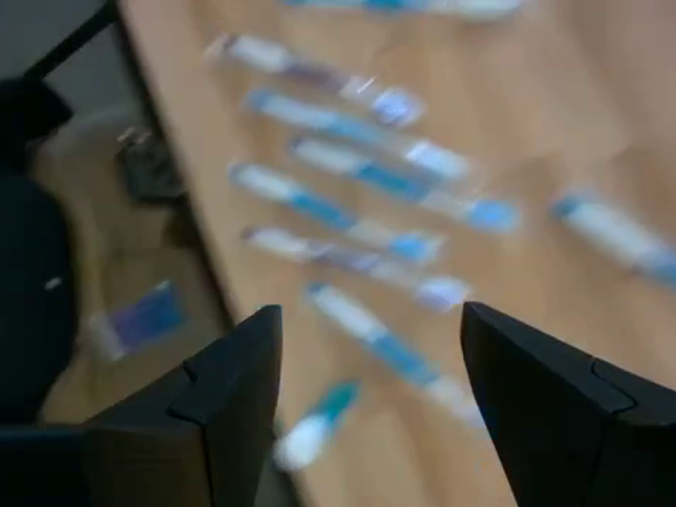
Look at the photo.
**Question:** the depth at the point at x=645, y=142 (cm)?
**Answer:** About 28.7 cm from the camera.

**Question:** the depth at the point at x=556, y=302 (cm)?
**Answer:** About 31.1 cm from the camera.

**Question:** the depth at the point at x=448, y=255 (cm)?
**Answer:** About 33.5 cm from the camera.

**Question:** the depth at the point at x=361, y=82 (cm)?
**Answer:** About 34.7 cm from the camera.

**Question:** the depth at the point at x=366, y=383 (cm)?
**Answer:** About 36.3 cm from the camera.

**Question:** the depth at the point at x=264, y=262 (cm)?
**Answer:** About 38.8 cm from the camera.

